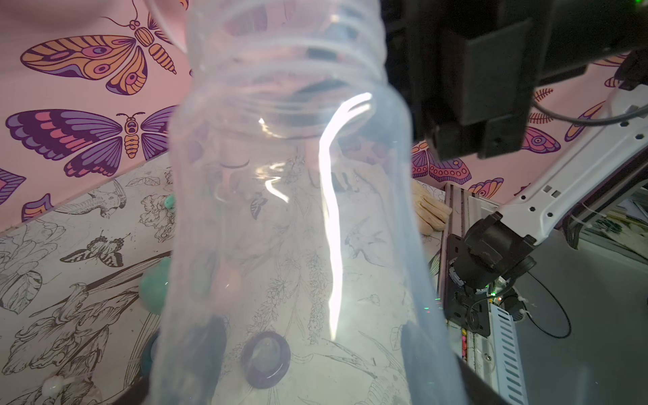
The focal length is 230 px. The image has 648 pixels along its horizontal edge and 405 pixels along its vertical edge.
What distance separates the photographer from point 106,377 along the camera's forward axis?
0.920 feet

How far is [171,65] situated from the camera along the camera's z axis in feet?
1.885

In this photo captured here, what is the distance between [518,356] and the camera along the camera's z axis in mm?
360

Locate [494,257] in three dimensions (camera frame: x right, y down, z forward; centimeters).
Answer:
(28.3, 8.6, 35.2)

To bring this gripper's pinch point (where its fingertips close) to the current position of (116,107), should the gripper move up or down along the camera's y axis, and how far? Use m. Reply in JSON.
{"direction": "up", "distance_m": 0.237}

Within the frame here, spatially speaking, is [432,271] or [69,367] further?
[432,271]

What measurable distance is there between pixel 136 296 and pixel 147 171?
1.006 ft

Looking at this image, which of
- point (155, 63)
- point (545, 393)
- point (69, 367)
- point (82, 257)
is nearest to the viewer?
point (69, 367)

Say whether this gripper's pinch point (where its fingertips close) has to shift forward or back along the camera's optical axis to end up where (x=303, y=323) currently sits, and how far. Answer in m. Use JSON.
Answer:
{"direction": "forward", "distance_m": 0.067}

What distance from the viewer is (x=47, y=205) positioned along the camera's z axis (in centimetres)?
44.8

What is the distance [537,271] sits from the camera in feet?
1.582

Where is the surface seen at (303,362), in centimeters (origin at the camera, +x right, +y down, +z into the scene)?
(-0.3, 4.6, 6.7)

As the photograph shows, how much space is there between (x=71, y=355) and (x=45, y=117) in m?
0.386

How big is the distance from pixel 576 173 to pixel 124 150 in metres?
0.829

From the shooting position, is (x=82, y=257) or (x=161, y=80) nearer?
(x=82, y=257)

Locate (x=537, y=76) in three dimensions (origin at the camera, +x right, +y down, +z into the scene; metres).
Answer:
(0.070, -0.035, 0.070)

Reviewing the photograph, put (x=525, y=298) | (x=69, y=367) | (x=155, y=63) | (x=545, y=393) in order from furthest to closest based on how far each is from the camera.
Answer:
(x=155, y=63)
(x=525, y=298)
(x=545, y=393)
(x=69, y=367)

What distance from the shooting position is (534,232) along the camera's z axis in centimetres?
32.0

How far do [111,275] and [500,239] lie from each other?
61.1 cm

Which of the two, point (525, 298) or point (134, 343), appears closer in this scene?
point (134, 343)

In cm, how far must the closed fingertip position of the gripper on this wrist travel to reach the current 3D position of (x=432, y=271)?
43.9

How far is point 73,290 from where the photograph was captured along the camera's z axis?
1.126ft

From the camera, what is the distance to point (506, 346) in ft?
1.212

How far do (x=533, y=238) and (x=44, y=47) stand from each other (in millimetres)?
817

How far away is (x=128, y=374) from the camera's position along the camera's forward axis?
11.19 inches

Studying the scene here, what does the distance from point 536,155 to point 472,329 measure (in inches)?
17.11

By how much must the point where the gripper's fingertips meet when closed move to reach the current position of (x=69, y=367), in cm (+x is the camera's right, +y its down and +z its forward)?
(-30.3, 14.7, 18.6)
